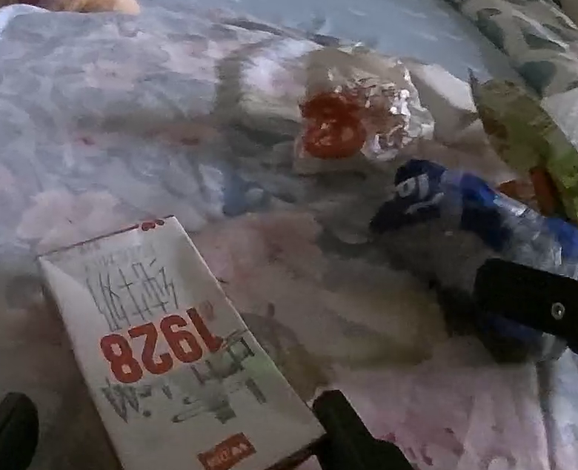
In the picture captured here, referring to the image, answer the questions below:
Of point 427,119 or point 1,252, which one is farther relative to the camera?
point 427,119

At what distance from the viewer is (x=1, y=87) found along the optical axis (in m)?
0.251

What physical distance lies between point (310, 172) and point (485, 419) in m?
0.141

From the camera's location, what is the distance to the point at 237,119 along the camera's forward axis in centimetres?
26.1

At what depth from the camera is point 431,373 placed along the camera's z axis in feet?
0.526

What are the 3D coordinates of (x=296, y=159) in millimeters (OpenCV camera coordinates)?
(4, -37, 225)

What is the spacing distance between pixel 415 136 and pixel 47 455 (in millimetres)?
208

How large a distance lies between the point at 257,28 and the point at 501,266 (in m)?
0.533

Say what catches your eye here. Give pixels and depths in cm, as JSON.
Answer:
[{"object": "white-and-red carton", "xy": [167, 362], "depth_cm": 10.7}]

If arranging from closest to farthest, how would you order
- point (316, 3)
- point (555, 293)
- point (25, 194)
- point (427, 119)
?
point (555, 293) < point (25, 194) < point (427, 119) < point (316, 3)

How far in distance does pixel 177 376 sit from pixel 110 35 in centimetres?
32.9

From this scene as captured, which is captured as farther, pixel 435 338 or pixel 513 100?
pixel 513 100

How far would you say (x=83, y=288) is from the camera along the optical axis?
0.116 metres

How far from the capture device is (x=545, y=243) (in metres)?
0.157

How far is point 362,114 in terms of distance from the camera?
0.711ft

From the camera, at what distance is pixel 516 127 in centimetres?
24.5

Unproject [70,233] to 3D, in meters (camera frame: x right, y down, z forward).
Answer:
(-0.088, -0.001, 0.170)

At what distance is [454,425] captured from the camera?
0.146 metres
